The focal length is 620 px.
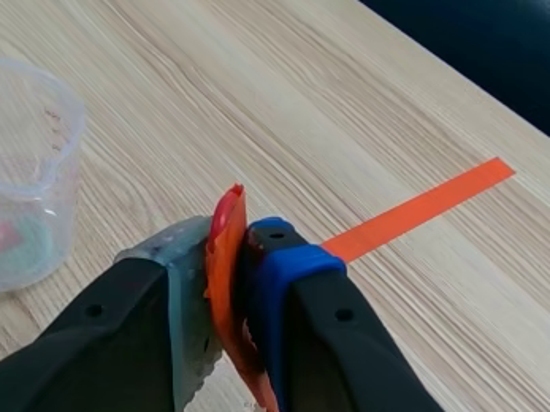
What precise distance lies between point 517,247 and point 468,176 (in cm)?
6.7

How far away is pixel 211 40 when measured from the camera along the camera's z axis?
1.675ft

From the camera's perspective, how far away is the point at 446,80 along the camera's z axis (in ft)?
1.714

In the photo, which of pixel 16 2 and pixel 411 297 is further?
pixel 16 2

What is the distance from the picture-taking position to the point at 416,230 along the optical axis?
392mm

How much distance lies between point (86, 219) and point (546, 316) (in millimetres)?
274

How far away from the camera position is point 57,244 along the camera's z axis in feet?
1.019

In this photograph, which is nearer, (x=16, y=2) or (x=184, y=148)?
(x=184, y=148)

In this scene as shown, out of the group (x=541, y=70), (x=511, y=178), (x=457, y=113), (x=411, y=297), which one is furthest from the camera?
(x=541, y=70)

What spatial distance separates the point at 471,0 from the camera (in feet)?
1.837

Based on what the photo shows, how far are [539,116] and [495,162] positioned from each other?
0.105 metres

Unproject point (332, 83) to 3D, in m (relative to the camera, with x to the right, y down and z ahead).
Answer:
(0.045, -0.097, 0.493)

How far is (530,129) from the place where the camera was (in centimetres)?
49.1

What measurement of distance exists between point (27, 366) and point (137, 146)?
1.131 feet

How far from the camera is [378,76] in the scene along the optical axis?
1.670 feet

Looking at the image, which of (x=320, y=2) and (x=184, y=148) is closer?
(x=184, y=148)

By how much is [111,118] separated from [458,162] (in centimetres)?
24.6

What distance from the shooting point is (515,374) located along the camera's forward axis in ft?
1.070

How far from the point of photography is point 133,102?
1.445 feet

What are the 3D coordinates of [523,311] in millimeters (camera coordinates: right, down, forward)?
(147, 62, 358)

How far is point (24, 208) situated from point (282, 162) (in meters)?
0.190

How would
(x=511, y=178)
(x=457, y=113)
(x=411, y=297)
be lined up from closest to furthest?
(x=411, y=297)
(x=511, y=178)
(x=457, y=113)

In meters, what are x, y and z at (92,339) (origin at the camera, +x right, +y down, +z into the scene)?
(-0.024, 0.018, 0.081)
